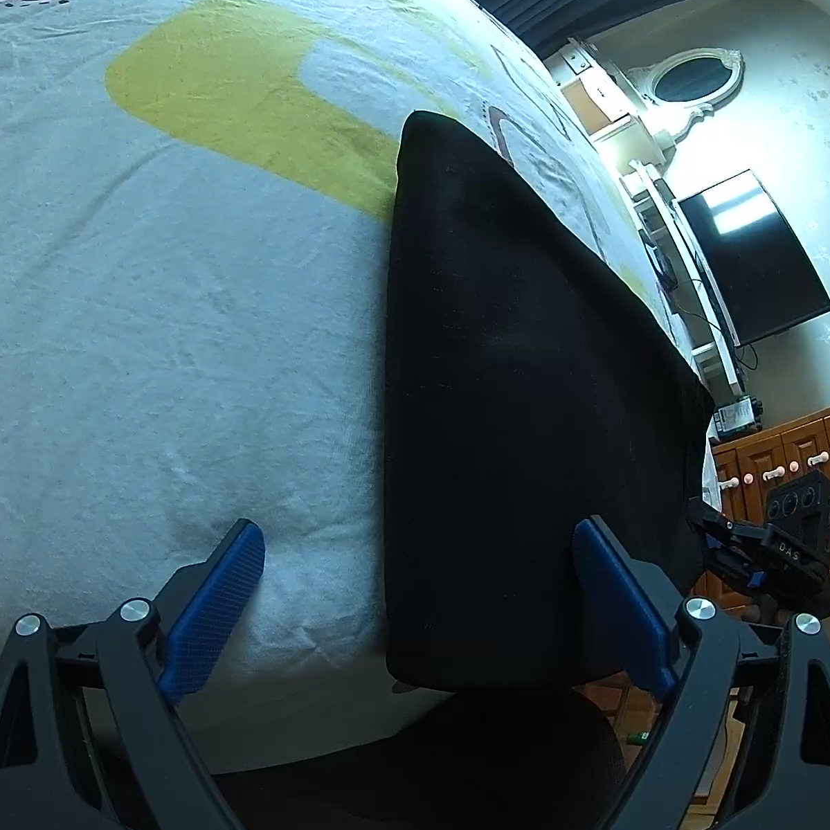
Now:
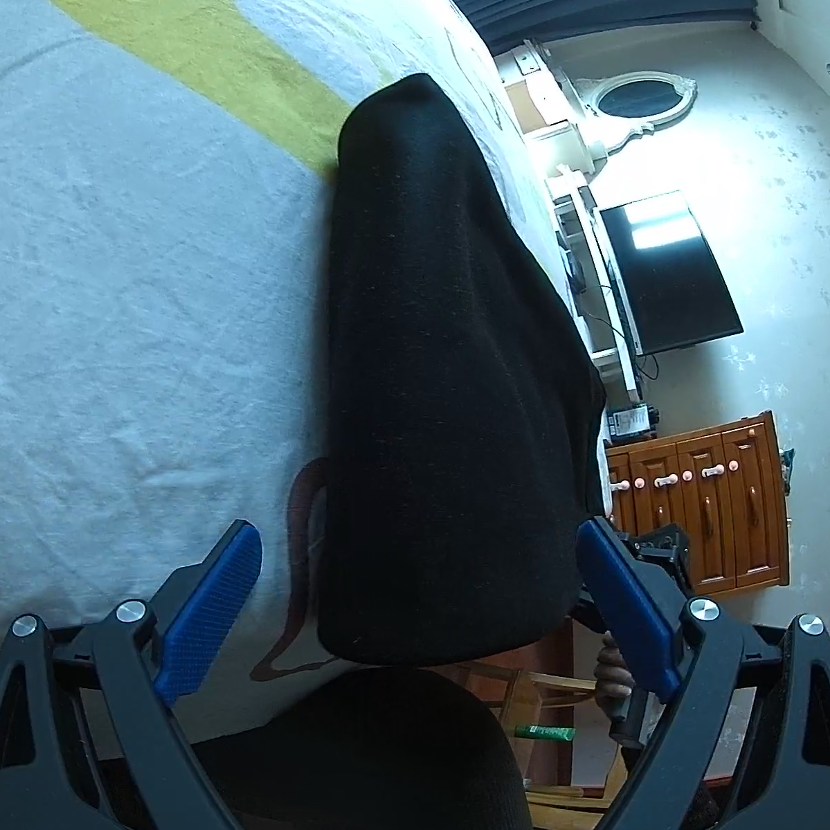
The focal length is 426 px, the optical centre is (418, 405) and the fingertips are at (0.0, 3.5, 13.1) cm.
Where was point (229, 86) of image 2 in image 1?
[318, 168]
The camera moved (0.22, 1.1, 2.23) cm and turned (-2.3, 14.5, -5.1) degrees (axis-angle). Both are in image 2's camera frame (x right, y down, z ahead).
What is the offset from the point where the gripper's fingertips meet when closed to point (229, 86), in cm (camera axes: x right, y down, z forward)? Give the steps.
Match in image 1: (318, 168)
Lens distortion: too large to triangulate
Depth by eye: about 12.0 cm
Right of the camera: about -7.4 cm
Down from the camera: about -12.5 cm
Offset = (right, down, depth) - fingertips = (-7.4, -12.5, 12.0) - (0.0, 3.5, 13.1) = (-7.4, -16.0, -1.1) cm
Between the fingers? no
